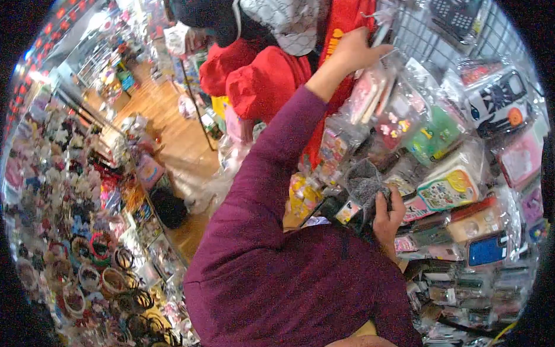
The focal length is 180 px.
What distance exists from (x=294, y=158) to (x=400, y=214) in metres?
0.22

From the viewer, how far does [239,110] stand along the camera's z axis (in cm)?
52.5

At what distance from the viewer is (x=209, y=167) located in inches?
79.65

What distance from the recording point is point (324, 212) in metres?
1.06

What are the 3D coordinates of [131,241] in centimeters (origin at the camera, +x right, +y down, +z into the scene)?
(-136.5, 62.3, 118.0)

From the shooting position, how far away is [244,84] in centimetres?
47.0

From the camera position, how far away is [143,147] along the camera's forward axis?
1882 millimetres

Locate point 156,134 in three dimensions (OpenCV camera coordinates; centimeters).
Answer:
(-178.8, -59.0, 218.7)

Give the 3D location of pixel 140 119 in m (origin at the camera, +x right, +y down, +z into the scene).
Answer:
(-2.020, -0.811, 2.026)

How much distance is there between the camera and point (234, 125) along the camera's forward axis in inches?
40.67

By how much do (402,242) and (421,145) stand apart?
0.50 m

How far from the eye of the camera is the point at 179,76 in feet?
3.93

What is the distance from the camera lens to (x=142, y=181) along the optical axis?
147.8 centimetres

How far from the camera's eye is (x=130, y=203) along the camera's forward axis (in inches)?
50.97

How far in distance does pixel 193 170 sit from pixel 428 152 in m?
2.16
